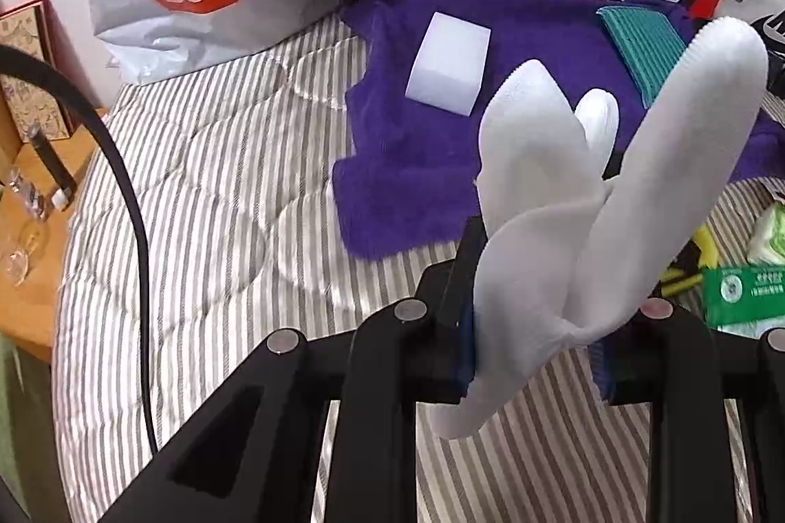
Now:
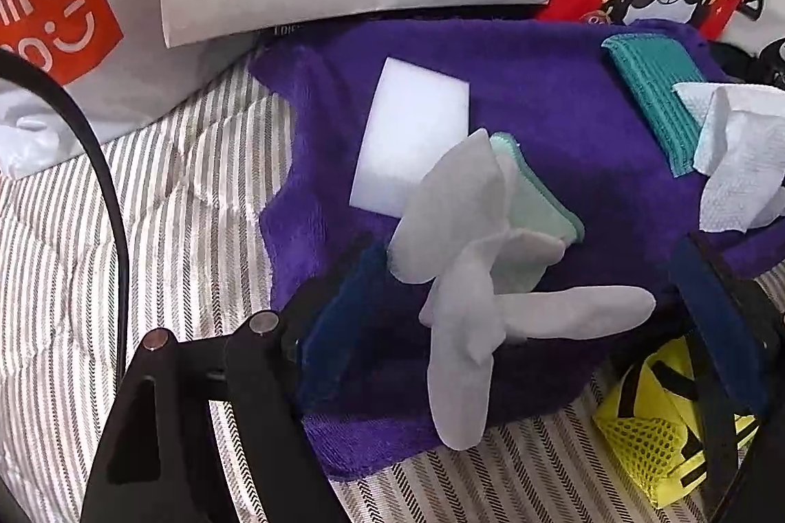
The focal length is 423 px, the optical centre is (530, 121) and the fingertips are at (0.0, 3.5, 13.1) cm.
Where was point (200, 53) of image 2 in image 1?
[304, 6]
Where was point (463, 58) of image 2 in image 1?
[489, 16]
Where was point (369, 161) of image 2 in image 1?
[421, 67]
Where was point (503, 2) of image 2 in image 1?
out of view
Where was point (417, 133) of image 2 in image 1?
[453, 54]
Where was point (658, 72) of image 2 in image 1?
[638, 34]
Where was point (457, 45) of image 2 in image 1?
[485, 8]
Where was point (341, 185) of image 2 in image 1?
[399, 86]
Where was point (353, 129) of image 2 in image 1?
[410, 54]
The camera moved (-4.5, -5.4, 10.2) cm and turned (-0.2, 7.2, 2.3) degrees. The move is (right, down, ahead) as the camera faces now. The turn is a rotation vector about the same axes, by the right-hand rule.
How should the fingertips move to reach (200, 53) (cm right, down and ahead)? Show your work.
Match in image 1: (304, 6)
Lens distortion: too large to triangulate
Depth ≈ 19.4 cm
Right of the camera ≈ -19.8 cm
Down from the camera ≈ -4.0 cm
From the fingertips = (right, down, depth) - fingertips = (-19.8, -4.0, 19.4) - (0.0, 3.5, 13.1) = (-19.8, -7.5, 6.3) cm
Is that point where the fingertips would close? no
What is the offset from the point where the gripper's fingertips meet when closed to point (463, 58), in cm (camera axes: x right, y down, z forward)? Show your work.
Match in image 1: (489, 16)
Lens distortion: small
Corrected for the turn = (489, 16) rotated by (0.2, -7.2, -2.3) degrees = (430, 15)
Parallax in y = 15 - 58 = -43 px
Pixels from centre = 15 - 121 = -106 px
Depth = (focal length · move down - pixels from centre · move ahead) / parallax = (423 · (-5.4) - (-106) · 10.2) / (-43) = (-2284.2 - (-1081.2)) / (-43) = -1203 / (-43) = 28.0 cm
Right of the camera = (x - centre x) · depth / focal length = (463 - 530) · 28.0 / 423 = -4.4 cm
Down from the camera = (y - centre y) · depth / focal length = (58 - 121) · 28.0 / 423 = -4.2 cm
From the fingertips = (right, down, depth) - fingertips = (-4.4, -4.2, 28.0) - (0.0, 3.5, 13.1) = (-4.4, -7.7, 14.9) cm
Is that point where the fingertips would close? no
